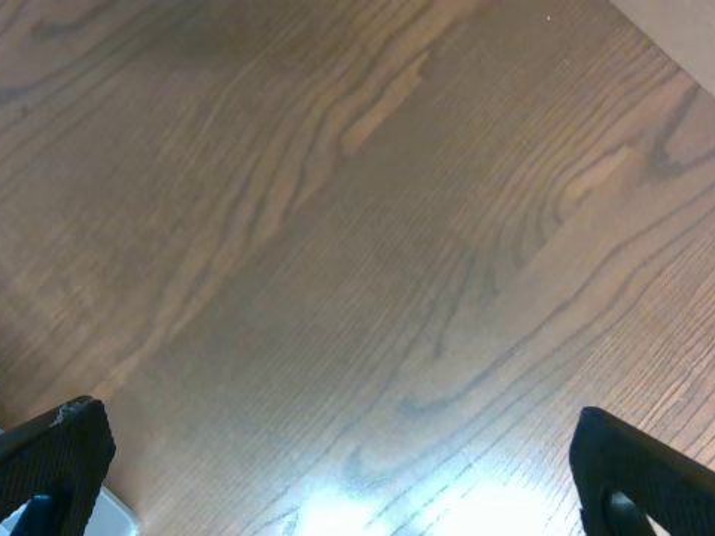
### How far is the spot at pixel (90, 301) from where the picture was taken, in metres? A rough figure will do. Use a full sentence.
Measured from the camera, the spot at pixel (90, 301) is 0.41 m away.

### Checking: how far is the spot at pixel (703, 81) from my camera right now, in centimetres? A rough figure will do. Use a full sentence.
The z-distance from the camera to the spot at pixel (703, 81) is 46 cm.

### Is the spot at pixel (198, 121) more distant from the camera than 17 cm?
Yes

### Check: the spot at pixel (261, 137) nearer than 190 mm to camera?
No

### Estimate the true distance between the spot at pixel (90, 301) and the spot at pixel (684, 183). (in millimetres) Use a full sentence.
The distance from the spot at pixel (90, 301) to the spot at pixel (684, 183) is 543 mm.

